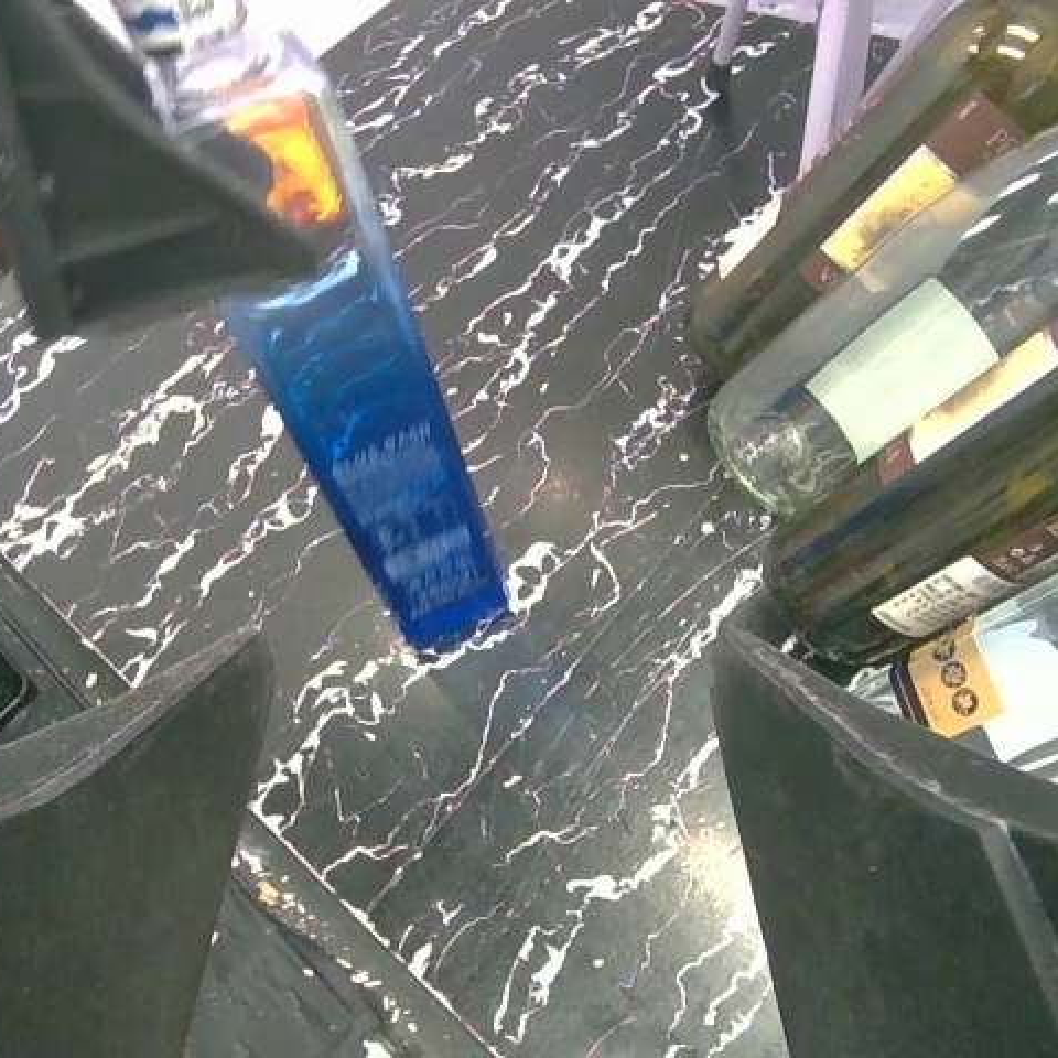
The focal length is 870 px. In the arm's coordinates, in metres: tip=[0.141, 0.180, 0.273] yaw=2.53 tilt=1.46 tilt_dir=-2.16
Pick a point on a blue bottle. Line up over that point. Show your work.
Blue bottle: pixel (336, 351)
Spot straight below the gripper: (633, 928)
Error right in the picture ~ -0.070 m
Error up in the picture ~ 0.156 m
Picture right, in the arm's axes = (cos(yaw), sin(yaw)) = (cos(2.53), sin(2.53)) = (-0.819, 0.574)
Picture up, in the arm's axes = (-sin(yaw), cos(yaw)) = (-0.574, -0.819)
Move = error right * picture right + error up * picture up = -0.070 * (-0.819, 0.574) + 0.156 * (-0.574, -0.819) = (-0.032, -0.168) m
Target = tip + move = (0.141, 0.180) + (-0.032, -0.168) = (0.109, 0.012) m
Length of the move = sqrt((-0.032)**2 + (-0.168)**2) = 0.171 m
Lined up before moving (within 0.02 m)? 0.171 >= 0.02, so no
